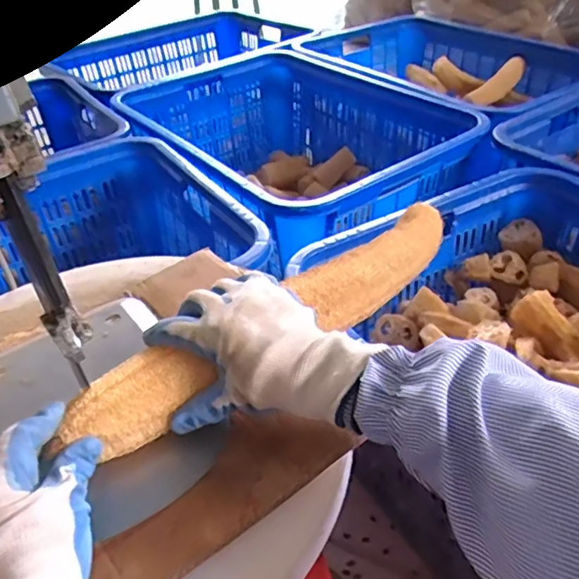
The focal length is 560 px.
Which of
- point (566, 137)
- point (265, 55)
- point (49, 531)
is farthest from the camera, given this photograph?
point (265, 55)

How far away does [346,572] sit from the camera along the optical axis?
87.1cm

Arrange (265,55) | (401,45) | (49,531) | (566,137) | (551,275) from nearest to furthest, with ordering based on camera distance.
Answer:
(49,531), (551,275), (566,137), (265,55), (401,45)

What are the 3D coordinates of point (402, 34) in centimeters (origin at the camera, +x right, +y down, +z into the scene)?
(40.7, -91.6, 201.8)

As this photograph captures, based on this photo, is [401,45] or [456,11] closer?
[401,45]

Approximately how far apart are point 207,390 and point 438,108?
1.11 metres

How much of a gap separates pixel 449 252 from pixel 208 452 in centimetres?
69.2

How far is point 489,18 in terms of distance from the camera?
2.22m

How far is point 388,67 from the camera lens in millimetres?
2091

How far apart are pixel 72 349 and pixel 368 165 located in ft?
4.61

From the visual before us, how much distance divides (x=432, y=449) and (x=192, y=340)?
185 millimetres

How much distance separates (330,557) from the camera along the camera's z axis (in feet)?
2.93

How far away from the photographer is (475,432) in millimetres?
333

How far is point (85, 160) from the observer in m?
1.23

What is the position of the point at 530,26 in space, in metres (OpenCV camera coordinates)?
(0.922, -1.008, 2.150)

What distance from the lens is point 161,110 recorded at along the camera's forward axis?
160.7 cm

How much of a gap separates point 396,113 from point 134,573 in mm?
1328

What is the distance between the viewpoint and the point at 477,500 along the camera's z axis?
32.8cm

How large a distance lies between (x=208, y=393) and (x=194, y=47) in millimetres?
2104

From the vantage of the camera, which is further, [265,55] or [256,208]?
[265,55]

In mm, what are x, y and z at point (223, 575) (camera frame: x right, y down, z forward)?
(-45, 195, 383)

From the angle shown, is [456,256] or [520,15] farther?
[520,15]

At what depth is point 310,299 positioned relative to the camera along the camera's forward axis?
18.88 inches
